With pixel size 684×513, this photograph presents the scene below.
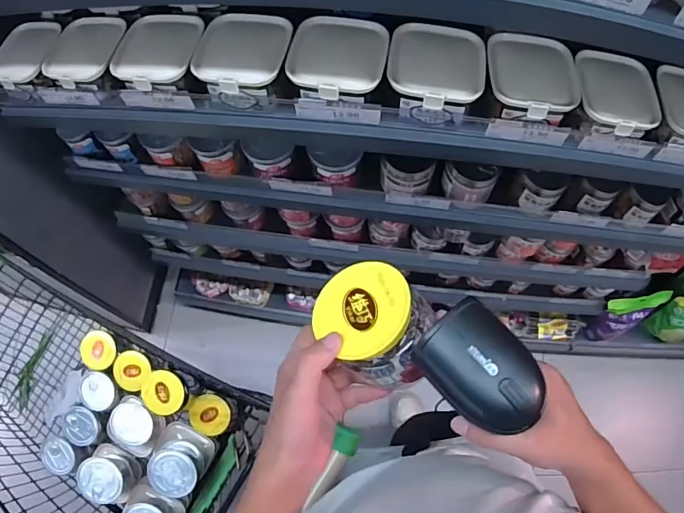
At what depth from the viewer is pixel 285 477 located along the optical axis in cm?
37.0

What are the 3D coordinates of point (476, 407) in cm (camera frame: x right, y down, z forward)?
(9.0, 10.3, 32.1)

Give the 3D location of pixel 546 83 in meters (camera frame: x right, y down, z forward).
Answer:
(0.241, -0.196, 0.529)

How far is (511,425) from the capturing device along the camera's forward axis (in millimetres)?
316

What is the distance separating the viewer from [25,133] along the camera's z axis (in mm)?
722

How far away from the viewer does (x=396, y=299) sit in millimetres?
381

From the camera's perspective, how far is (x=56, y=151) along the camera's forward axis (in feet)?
2.672

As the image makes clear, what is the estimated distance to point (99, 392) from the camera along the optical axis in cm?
92.1

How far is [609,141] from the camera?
21.58 inches

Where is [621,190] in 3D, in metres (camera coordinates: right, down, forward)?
(0.455, -0.096, 0.725)

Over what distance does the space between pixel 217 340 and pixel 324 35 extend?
4.382 feet

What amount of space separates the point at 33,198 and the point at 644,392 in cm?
182.6

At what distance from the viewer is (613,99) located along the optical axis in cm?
51.9

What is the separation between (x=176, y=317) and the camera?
1.684 metres
